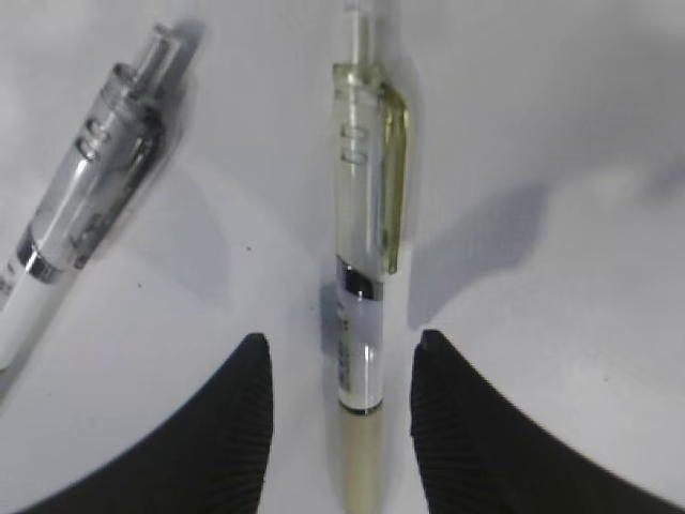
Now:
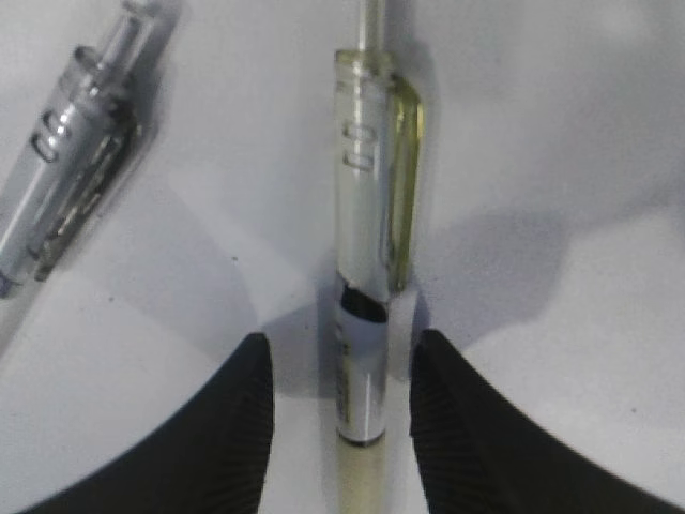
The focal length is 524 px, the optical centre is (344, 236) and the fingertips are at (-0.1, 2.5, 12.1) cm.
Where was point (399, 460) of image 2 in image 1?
[396, 432]
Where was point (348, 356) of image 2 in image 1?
[348, 331]
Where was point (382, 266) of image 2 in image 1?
[377, 250]
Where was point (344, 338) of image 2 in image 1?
[345, 315]
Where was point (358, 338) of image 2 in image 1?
[357, 315]
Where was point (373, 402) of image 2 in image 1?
[371, 372]
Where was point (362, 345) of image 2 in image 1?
[360, 321]
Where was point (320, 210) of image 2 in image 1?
[322, 202]
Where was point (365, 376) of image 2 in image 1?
[364, 348]
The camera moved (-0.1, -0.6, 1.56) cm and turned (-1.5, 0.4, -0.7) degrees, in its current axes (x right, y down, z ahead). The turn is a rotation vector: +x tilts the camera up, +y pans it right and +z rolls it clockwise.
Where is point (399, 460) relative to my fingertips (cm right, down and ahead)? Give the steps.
Same point in image 1: (396, 432)
Lens distortion: small
With the camera's turn undone = (396, 432) rotated by (1.5, -0.4, 0.7) degrees = (390, 417)
Shift in y = 417 - 460 = -43 px
Pixels from centre = 417 - 236 = 181 px
Depth = (focal length * move down - pixels from centre * move ahead) / shift = (524 * (-0.6) - 181 * 1.56) / (-43) = (-314.4 - 282.36) / (-43) = -596.76 / (-43) = 13.9 cm
Right of the camera = (x - centre x) * depth / focal length = (399 - 344) * 13.9 / 524 = 1.5 cm
Down from the camera = (y - centre y) * depth / focal length = (460 - 236) * 13.9 / 524 = 5.9 cm
From the fingertips = (right, down, depth) - fingertips = (1.5, 5.9, 13.9) - (-0.1, 2.5, 12.1) = (1.6, 3.4, 1.8) cm
Is that point where the fingertips would close? no
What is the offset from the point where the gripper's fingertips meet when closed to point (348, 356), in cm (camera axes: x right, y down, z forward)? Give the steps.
Same point in image 1: (348, 331)
Lens distortion: small
With the camera's turn undone = (348, 331) rotated by (1.5, -0.4, 0.7) degrees = (343, 317)
Shift in y = 317 - 356 = -39 px
Pixels from centre = 317 - 236 = 81 px
Depth = (focal length * move down - pixels from centre * move ahead) / shift = (524 * (-0.6) - 81 * 1.56) / (-39) = (-314.4 - 126.36) / (-39) = -440.76 / (-39) = 11.3 cm
Right of the camera = (x - centre x) * depth / focal length = (348 - 344) * 11.3 / 524 = 0.1 cm
Down from the camera = (y - centre y) * depth / focal length = (356 - 236) * 11.3 / 524 = 2.6 cm
From the fingertips = (right, down, depth) - fingertips = (0.1, 2.6, 11.3) - (-0.1, 2.5, 12.1) = (0.2, 0.1, -0.8) cm
Is that point where the fingertips would close? yes
